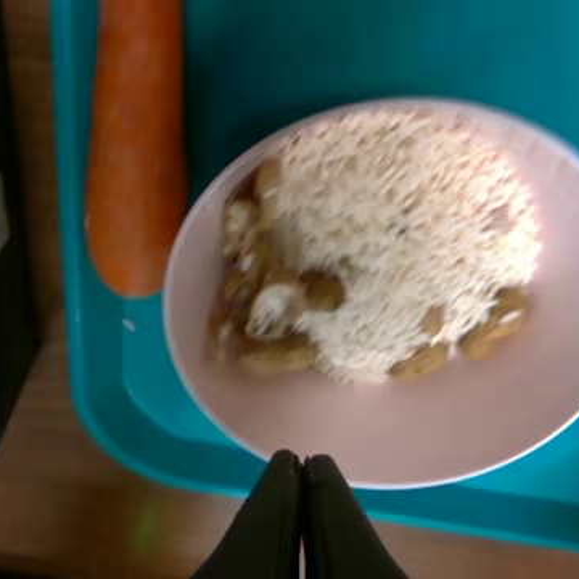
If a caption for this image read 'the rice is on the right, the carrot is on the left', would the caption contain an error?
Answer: No.
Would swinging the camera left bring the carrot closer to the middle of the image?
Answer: Yes.
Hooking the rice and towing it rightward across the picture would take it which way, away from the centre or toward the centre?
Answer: Away from the centre.
